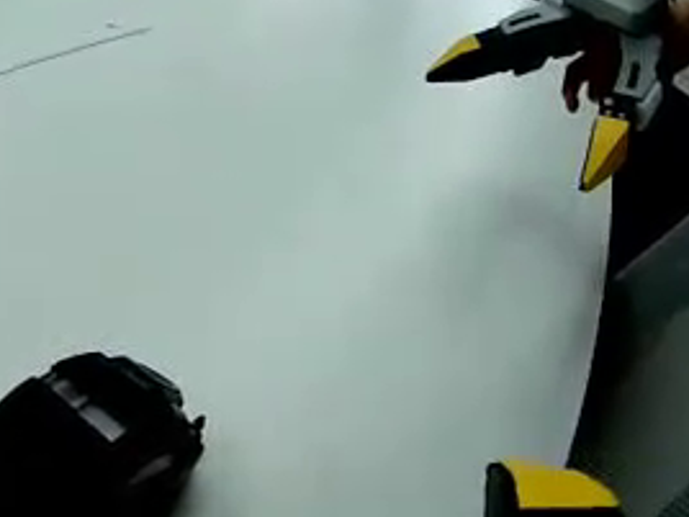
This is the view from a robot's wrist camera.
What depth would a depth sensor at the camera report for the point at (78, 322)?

approximately 25.5 cm

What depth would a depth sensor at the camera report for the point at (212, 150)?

approximately 41.3 cm

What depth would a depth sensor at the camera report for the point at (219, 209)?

approximately 35.7 cm

